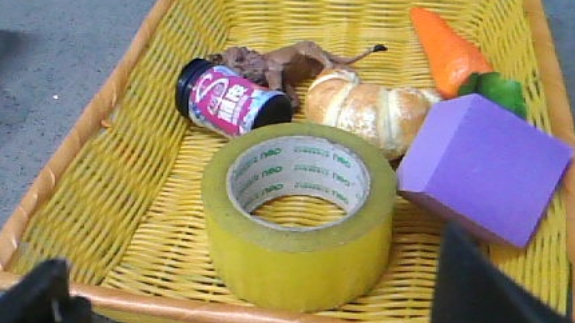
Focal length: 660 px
Q: What forward distance along the gripper's axis separates the fingertips from the purple block? Use centimetres. Roughly is fine. Spell it out.
A: twenty-one centimetres
Q: Please report the left/right offset of the purple block from the gripper. Use centimetres. Roughly is fine. Spell it out.
A: twelve centimetres to the right
Q: How big is the sideways gap from the hand to the yellow basket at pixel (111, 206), and which way? Use centimetres. Roughly is fine. Spell it out.
A: nine centimetres to the left
Q: What is the remaining forward travel for the fingers to reach the tape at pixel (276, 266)? Use centimetres. Roughly is fine. Spell it out.
A: nineteen centimetres
Q: Is the tape found on the right side of the jaws from the camera's view?
A: yep
Q: What distance along the pointing axis separates the jaws from the yellow basket? Use centimetres. Roughly is fine. Spell it out.
A: twenty-seven centimetres
